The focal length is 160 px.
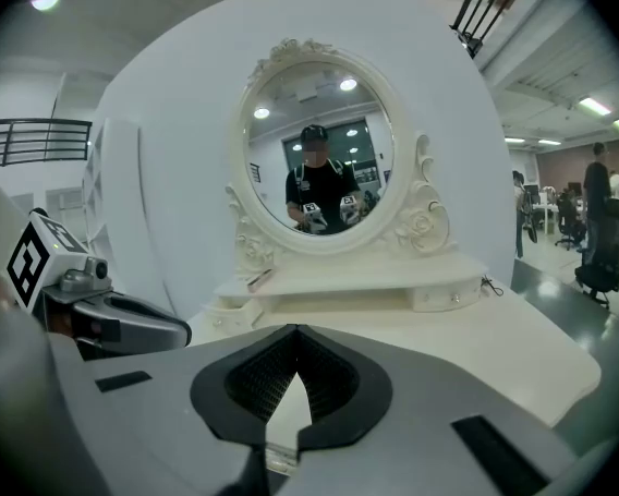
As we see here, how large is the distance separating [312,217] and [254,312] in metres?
0.319

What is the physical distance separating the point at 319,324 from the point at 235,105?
28.30 inches

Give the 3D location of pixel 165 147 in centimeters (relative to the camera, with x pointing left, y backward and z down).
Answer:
(73.5, -58.8, -51.1)

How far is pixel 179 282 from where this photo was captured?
30.56 inches

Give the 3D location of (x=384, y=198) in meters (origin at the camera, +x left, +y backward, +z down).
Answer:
(-0.200, -0.410, -0.130)

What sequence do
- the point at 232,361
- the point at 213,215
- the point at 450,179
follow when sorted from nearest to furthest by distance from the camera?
the point at 232,361
the point at 450,179
the point at 213,215

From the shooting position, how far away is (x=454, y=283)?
28.6 centimetres

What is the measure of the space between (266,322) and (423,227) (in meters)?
0.492

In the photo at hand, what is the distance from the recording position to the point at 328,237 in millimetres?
467

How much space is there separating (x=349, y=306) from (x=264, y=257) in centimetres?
30.6

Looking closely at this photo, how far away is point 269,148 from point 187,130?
469 mm

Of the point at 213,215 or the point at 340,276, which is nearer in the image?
the point at 340,276

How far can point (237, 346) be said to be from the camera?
0.071 meters

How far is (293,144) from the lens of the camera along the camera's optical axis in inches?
17.83

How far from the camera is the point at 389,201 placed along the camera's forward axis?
1.302 feet

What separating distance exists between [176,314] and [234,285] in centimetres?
82.1

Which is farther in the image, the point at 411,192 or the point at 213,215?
the point at 213,215

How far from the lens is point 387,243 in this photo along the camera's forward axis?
1.389 feet

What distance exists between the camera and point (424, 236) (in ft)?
1.270

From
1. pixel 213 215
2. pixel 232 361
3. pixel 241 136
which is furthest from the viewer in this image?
pixel 213 215

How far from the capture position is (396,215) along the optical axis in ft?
1.301

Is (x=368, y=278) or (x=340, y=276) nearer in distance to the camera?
(x=368, y=278)

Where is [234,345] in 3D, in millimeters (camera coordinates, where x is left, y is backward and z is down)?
(37, -72, 49)
